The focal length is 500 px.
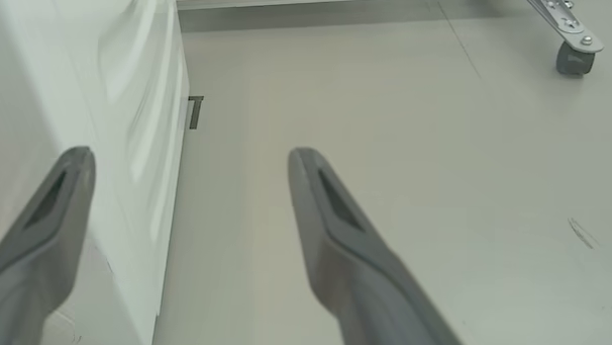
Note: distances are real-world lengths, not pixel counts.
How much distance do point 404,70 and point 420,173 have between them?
22.1 centimetres

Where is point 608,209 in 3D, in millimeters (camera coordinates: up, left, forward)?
(-38, -304, 612)

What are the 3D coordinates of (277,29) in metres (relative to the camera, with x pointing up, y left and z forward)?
(0.255, 0.056, 0.894)

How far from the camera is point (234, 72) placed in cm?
78.9

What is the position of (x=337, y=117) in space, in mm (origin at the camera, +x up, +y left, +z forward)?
(75, -37, 711)

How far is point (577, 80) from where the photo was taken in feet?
2.577

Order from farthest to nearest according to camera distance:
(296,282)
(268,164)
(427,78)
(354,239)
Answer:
(427,78), (268,164), (296,282), (354,239)

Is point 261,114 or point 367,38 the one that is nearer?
point 261,114

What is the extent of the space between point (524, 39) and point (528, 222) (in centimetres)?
38.3

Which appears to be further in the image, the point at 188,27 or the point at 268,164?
the point at 188,27

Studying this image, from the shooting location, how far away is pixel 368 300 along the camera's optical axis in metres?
0.078

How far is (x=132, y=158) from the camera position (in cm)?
38.4

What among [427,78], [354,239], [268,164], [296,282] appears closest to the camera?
[354,239]

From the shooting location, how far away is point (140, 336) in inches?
15.50

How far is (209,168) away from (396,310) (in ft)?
1.860

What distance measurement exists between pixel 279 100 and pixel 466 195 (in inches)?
10.86

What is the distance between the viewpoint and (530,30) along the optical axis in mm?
884

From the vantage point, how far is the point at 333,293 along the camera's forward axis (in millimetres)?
90

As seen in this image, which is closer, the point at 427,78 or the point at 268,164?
the point at 268,164

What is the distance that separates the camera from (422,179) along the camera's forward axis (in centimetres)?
63.2

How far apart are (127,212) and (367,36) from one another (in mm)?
619

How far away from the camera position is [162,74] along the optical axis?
1.725ft

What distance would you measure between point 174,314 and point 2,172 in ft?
0.901
